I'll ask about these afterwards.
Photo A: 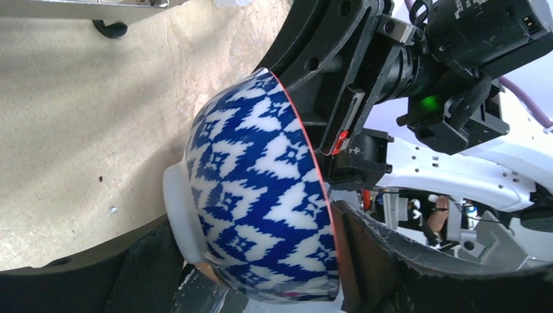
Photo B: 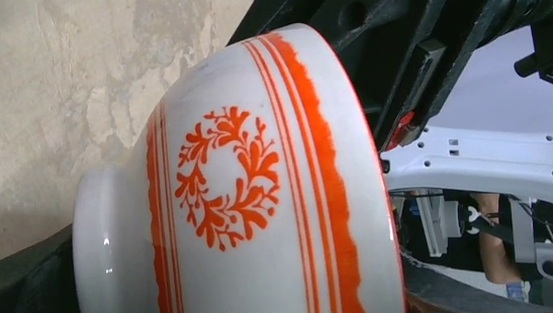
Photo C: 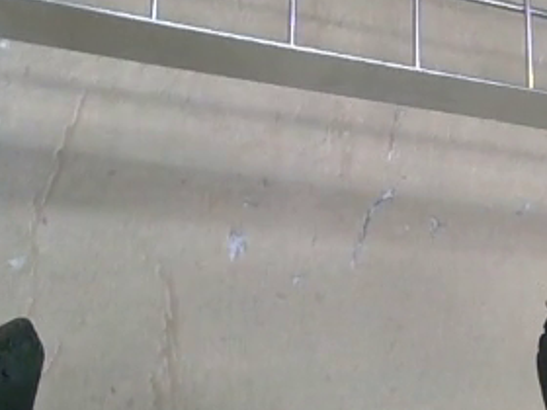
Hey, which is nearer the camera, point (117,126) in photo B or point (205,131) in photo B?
point (205,131) in photo B
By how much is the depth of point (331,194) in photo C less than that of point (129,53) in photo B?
3.1 inches
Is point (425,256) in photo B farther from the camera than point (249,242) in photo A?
yes
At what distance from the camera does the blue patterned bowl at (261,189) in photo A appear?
4.0 inches
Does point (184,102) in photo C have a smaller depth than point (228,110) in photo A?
no
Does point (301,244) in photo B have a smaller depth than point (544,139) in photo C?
yes
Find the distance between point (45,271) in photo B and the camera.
3.5 inches
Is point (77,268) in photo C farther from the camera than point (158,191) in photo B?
yes
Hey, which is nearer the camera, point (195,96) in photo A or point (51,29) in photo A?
point (51,29) in photo A
